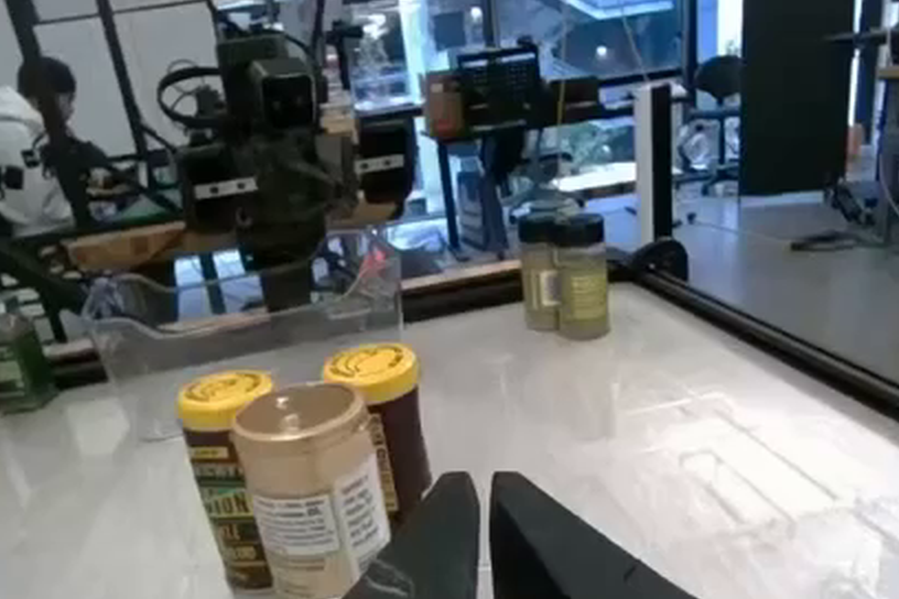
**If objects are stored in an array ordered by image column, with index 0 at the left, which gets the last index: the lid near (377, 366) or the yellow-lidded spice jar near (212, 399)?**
the lid

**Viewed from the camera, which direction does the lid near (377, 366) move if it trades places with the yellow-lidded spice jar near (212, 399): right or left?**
left

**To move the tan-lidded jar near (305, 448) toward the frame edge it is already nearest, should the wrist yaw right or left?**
right

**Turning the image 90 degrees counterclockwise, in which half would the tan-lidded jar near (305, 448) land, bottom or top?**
bottom

